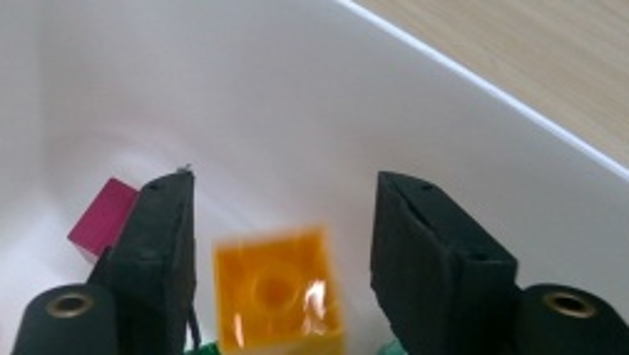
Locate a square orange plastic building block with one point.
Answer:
(277, 296)

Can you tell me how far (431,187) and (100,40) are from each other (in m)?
0.144

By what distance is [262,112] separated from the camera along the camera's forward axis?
7.23 inches

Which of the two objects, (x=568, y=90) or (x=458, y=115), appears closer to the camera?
(x=458, y=115)

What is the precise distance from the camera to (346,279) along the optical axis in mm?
236

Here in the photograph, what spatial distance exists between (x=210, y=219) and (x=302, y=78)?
0.369 ft

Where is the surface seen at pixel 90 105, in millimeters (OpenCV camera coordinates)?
(-97, -31, 223)

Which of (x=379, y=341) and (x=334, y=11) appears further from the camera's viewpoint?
(x=379, y=341)

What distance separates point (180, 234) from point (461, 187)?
0.294 feet

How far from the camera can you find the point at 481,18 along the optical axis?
1.070ft

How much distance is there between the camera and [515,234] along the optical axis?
0.472 ft

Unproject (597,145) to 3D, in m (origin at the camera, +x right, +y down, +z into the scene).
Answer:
(0.144, -0.017, 0.301)

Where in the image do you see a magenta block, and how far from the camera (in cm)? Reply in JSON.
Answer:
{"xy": [105, 217], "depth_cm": 20.8}

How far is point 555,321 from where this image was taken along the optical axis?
0.226ft

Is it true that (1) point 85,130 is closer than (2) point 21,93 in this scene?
No

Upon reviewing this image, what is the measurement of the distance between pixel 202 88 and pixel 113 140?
0.255 feet

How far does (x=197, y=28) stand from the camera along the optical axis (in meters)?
0.165

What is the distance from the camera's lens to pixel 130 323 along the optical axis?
0.071 metres

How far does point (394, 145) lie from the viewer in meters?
0.154
